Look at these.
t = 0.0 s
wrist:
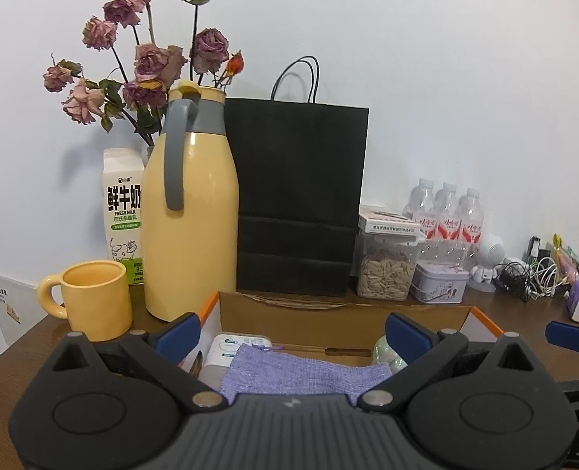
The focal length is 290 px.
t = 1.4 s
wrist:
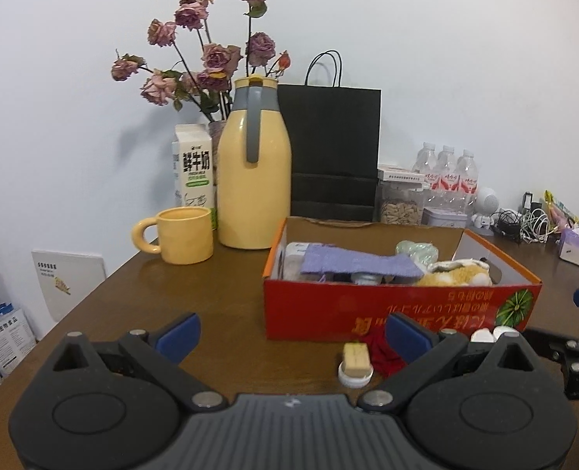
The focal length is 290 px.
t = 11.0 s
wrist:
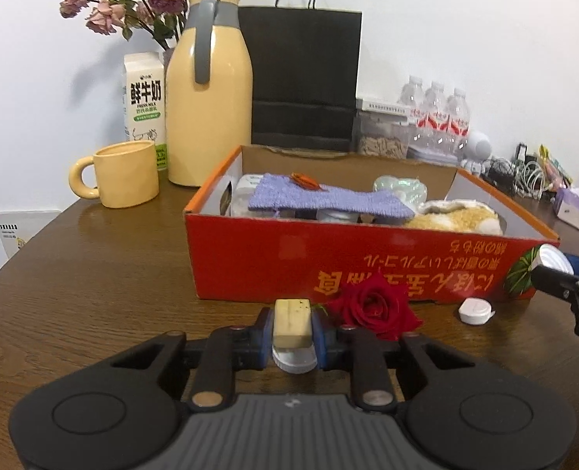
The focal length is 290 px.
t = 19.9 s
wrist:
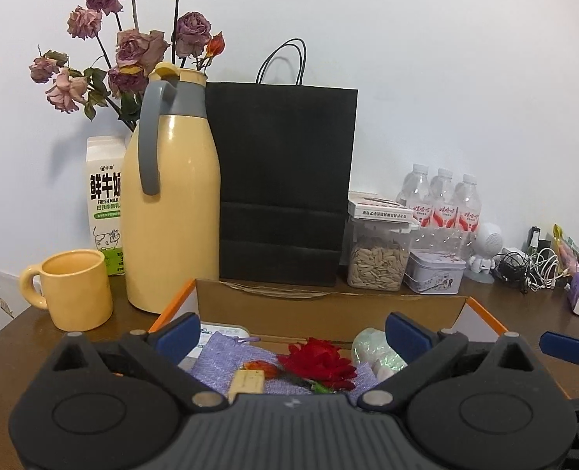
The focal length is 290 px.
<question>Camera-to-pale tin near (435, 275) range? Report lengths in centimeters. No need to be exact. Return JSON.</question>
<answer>{"result_cm": 46}</answer>
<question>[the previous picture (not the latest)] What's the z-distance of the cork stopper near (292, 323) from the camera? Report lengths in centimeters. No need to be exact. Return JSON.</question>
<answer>{"result_cm": 13}</answer>
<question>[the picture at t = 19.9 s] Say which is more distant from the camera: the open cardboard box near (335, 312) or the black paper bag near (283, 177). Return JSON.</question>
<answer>{"result": "black paper bag"}</answer>
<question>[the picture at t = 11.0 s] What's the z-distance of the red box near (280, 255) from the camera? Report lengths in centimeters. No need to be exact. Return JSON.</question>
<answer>{"result_cm": 18}</answer>
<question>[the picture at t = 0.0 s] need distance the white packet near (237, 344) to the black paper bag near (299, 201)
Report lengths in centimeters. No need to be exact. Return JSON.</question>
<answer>{"result_cm": 27}</answer>
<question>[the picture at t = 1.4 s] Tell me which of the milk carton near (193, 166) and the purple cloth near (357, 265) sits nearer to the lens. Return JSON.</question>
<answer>{"result": "purple cloth"}</answer>
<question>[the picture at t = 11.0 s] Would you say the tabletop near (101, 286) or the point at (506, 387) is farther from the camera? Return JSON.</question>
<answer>{"result": "tabletop near (101, 286)"}</answer>
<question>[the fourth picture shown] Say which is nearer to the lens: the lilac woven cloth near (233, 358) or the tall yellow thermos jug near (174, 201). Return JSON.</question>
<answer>{"result": "lilac woven cloth"}</answer>
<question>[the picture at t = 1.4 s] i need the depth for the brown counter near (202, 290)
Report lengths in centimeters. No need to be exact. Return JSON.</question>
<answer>{"result_cm": 37}</answer>
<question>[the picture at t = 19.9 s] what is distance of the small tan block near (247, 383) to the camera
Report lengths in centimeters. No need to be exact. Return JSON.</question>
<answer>{"result_cm": 17}</answer>
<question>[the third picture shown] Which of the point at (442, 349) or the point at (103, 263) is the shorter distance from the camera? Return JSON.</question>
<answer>{"result": "point at (442, 349)"}</answer>
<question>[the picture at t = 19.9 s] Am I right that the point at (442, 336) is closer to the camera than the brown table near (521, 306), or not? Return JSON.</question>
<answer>{"result": true}</answer>
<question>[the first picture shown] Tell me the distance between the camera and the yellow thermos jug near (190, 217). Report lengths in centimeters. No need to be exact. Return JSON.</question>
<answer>{"result_cm": 33}</answer>
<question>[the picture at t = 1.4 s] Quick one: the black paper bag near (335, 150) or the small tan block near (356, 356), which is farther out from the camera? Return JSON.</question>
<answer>{"result": "black paper bag"}</answer>
